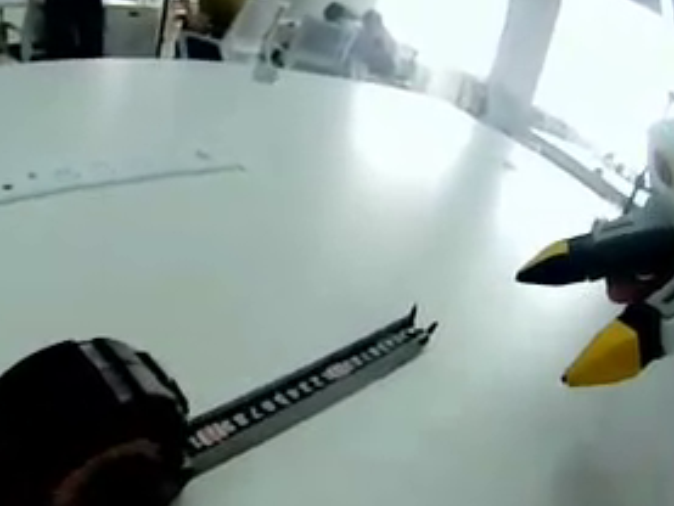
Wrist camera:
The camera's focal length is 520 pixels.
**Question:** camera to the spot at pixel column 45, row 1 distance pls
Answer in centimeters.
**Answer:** 236.5

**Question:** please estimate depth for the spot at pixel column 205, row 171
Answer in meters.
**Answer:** 0.549

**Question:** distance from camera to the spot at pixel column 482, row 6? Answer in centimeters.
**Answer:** 481.4

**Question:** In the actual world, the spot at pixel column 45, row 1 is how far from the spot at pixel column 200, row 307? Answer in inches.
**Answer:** 114.1

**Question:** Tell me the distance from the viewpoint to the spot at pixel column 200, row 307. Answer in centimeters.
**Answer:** 33.8

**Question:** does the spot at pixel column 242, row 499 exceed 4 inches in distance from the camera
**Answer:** Yes

